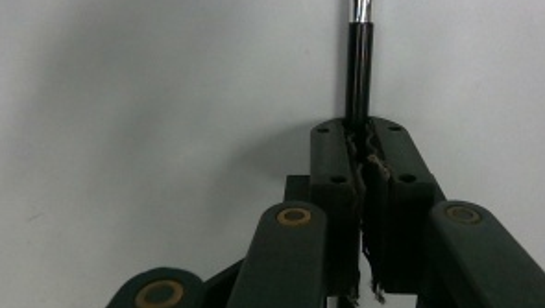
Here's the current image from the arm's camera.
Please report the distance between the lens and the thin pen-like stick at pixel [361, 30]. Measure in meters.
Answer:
0.093 m
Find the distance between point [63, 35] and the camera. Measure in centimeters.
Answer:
10.0 cm
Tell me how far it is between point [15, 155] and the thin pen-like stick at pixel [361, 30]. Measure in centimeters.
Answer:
9.4 cm
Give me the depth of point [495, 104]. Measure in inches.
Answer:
3.8 in
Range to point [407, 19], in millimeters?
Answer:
92 mm
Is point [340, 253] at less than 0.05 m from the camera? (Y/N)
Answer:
N
